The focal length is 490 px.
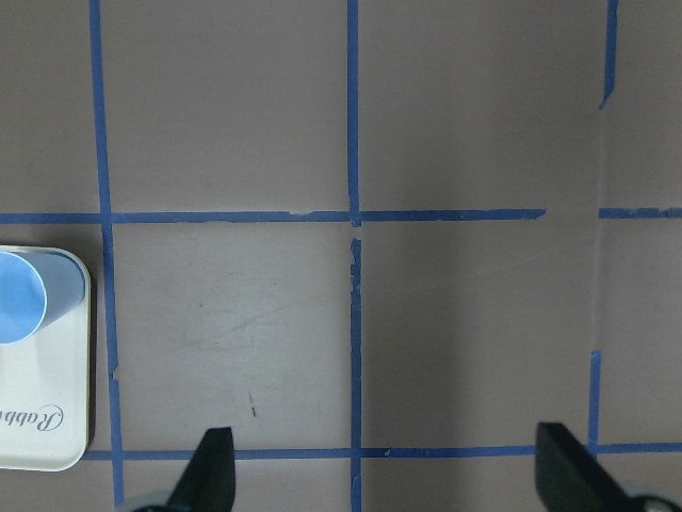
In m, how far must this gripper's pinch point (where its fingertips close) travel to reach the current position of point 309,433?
0.361

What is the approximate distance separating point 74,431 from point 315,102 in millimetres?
402

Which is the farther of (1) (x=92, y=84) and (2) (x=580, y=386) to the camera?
(2) (x=580, y=386)

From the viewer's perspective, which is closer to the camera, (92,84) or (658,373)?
(92,84)

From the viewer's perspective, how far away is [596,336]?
491 mm

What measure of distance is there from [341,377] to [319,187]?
0.619 feet

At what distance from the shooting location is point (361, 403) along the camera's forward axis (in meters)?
0.495

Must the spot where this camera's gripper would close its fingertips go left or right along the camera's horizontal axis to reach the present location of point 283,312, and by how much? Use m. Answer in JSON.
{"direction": "left", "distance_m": 0.071}

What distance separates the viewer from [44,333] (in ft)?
1.586

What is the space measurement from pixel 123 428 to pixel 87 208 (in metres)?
0.221

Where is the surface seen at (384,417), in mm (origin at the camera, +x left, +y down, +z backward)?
(-40, 160, -497)

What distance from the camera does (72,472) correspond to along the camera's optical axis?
499 millimetres

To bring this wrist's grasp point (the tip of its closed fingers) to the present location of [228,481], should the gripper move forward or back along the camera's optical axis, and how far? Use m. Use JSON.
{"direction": "back", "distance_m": 0.020}

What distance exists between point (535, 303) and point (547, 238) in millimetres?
65

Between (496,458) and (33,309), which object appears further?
(496,458)

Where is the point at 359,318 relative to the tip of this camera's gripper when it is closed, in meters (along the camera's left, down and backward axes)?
(-0.003, 0.002, -0.327)

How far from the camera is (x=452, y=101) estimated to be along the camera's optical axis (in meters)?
0.468

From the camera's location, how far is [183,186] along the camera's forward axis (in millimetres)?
473

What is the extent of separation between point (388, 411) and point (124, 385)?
0.265m

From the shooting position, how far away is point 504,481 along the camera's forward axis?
50.5 centimetres

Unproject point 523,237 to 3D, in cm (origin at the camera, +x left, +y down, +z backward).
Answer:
(-17.5, -2.0, -48.1)

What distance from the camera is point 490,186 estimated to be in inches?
18.73

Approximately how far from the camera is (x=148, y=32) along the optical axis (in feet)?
1.506

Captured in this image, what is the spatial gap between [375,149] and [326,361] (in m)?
0.212

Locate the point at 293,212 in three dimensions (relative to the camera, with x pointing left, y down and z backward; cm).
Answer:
(4.8, -4.4, -47.7)
